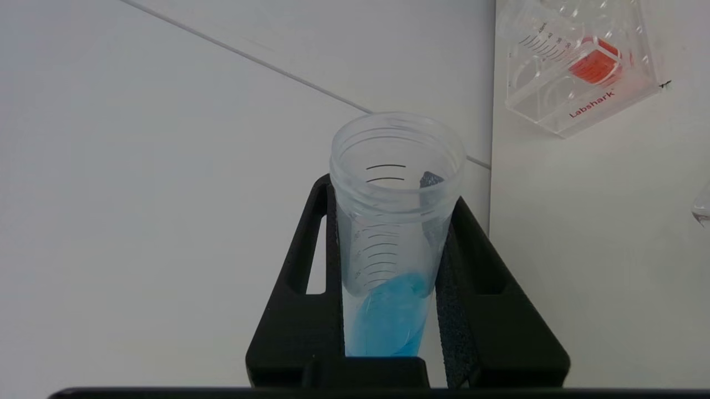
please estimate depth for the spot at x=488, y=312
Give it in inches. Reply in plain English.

From where the picture was taken, the spot at x=488, y=312 is about 2.9 inches away.

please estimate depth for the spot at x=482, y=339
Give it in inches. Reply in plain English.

Along the camera's viewing axis, the spot at x=482, y=339 is 2.6 inches out.

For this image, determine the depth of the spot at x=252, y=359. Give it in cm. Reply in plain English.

Along the camera's viewing axis, the spot at x=252, y=359 is 6.5 centimeters out.

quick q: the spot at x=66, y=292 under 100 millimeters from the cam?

No.

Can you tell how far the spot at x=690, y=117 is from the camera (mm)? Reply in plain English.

From the lens, the spot at x=690, y=117 is about 243 millimeters away.

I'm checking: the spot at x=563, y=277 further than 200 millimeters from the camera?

Yes.

